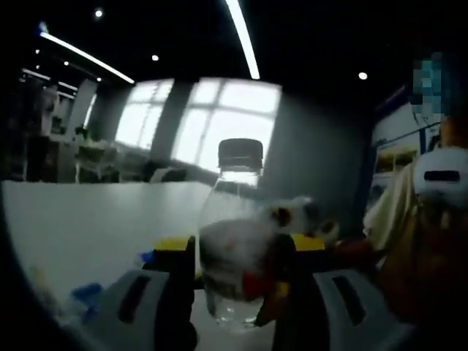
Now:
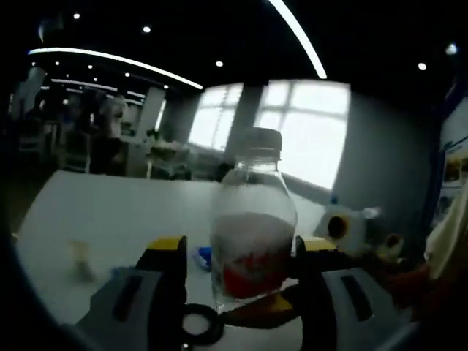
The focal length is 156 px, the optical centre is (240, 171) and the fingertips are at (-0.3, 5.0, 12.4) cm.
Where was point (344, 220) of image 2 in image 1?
[288, 211]
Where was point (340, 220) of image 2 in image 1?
[285, 211]
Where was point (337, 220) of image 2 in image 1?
[283, 211]
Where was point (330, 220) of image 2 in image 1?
[273, 212]
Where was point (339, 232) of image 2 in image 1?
[284, 222]
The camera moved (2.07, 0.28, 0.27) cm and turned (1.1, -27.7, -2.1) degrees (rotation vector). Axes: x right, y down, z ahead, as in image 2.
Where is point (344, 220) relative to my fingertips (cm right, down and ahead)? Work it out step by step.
In image 1: (288, 211)
Lens distortion: too large to triangulate
Estimated depth ≈ 13.0 cm
Right of the camera ≈ 10.9 cm
Down from the camera ≈ 5.1 cm
From the fingertips = (right, down, depth) - fingertips = (10.9, 5.1, 13.0) - (-0.3, 5.0, 12.4) = (11.2, 0.1, 0.6) cm
Is that point where the fingertips would close? no
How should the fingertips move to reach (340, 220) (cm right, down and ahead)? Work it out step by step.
In image 1: (285, 211)
Lens distortion: too large to triangulate
Estimated depth ≈ 13.4 cm
Right of the camera ≈ 10.6 cm
Down from the camera ≈ 5.2 cm
From the fingertips = (right, down, depth) - fingertips = (10.6, 5.2, 13.4) - (-0.3, 5.0, 12.4) = (10.9, 0.2, 1.0) cm
Is that point where the fingertips would close? no
